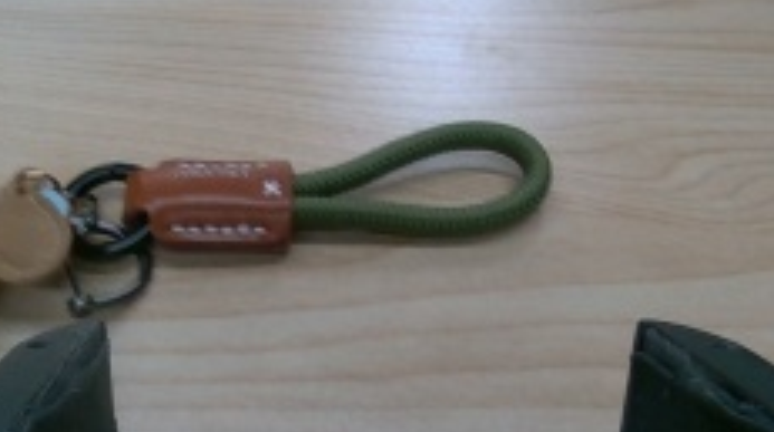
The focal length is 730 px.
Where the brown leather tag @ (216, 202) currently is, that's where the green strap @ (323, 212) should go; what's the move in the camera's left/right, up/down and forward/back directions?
24 mm left, then 2 mm up, then 5 mm back

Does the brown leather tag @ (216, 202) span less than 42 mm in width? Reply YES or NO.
YES

